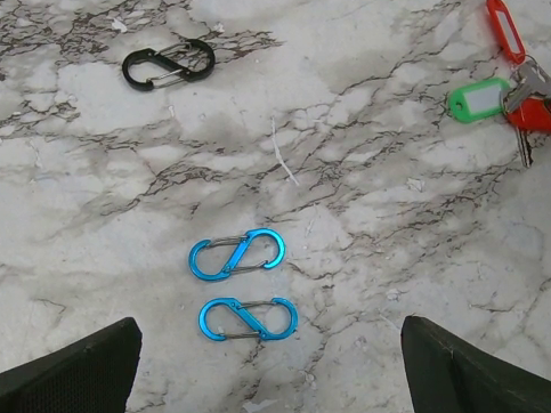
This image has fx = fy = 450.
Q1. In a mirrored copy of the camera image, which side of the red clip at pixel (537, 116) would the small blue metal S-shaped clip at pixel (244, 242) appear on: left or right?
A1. Right

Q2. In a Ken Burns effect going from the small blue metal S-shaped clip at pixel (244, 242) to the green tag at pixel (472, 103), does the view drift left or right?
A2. Right

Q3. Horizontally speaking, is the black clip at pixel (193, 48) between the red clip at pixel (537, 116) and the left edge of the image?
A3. Yes

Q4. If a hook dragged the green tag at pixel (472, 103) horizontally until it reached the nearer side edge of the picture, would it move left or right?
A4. Right

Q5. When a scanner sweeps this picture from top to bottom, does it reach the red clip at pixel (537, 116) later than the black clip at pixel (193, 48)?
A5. Yes

